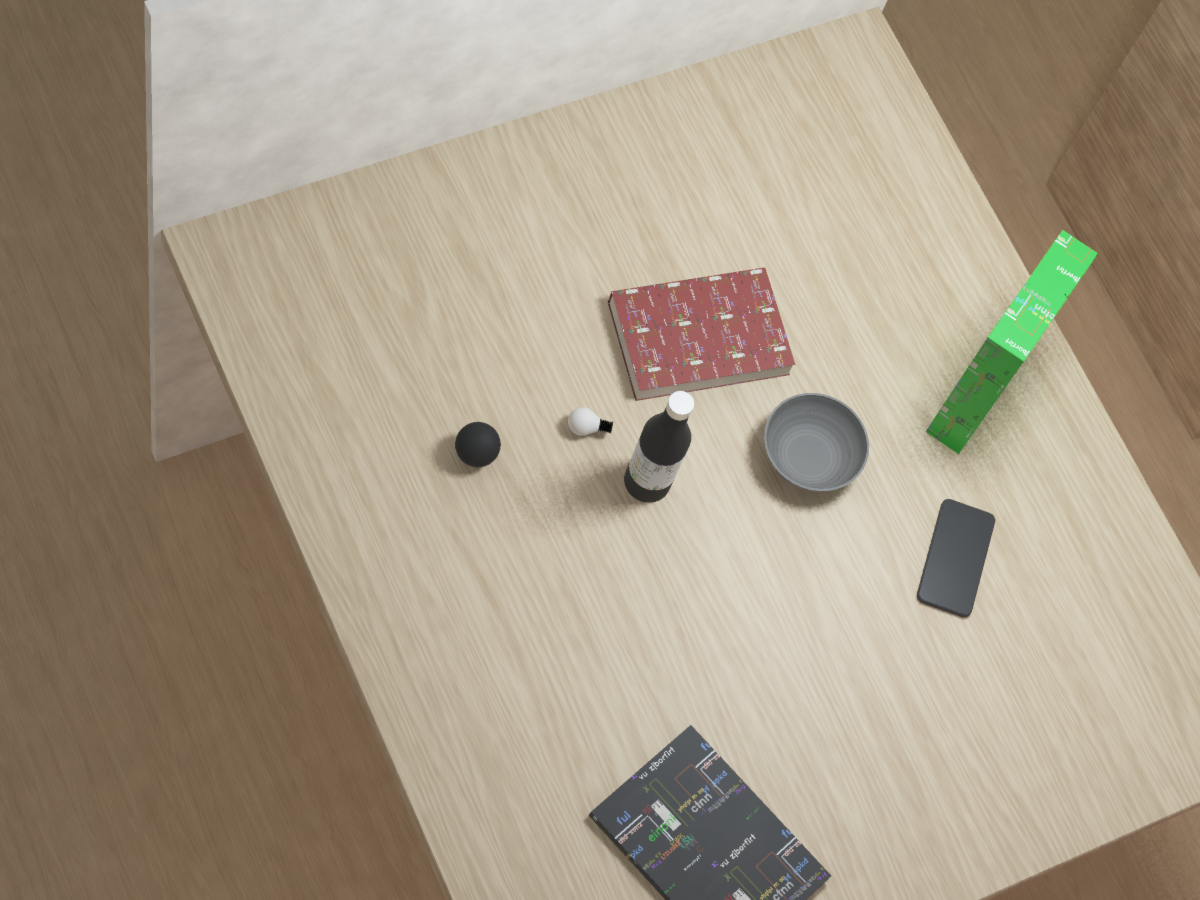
(1) Tell which is farther away: the bowl at (816, 442) or pixel (1180, 878).
a. the bowl at (816, 442)
b. pixel (1180, 878)
Solution: b.
(2) the depth at the book at (700, 333)?
a. 11.89 metres
b. 6.16 metres
c. 3.19 metres
d. 1.65 metres
Solution: c.
(3) How far is the bulb at (587, 422) from me, looking through this camera?
a. 28.39 metres
b. 3.11 metres
c. 13.58 metres
d. 6.50 metres
Solution: b.
(4) How far does the book at (700, 333) sit from the bowl at (816, 442)?
a. 0.14 metres
b. 0.20 metres
Solution: b.
(5) depth from camera for the bottle at (660, 450)
a. 1.94 metres
b. 1.26 metres
c. 2.98 metres
d. 4.59 metres
Solution: c.
